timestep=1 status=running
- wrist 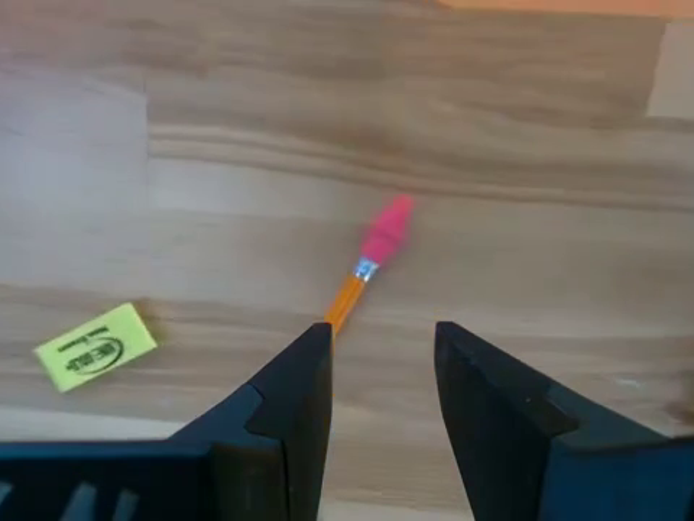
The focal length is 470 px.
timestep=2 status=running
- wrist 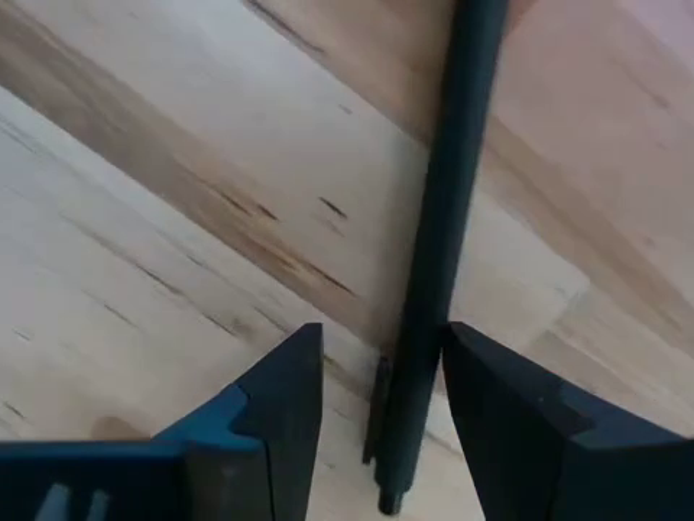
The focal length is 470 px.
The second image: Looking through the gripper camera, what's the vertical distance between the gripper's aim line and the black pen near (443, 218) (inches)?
Up by 1.1 inches
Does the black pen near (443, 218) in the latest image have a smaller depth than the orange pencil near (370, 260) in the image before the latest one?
Yes
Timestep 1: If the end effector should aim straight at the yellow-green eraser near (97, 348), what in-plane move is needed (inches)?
Left by 4.2 inches and down by 1.5 inches
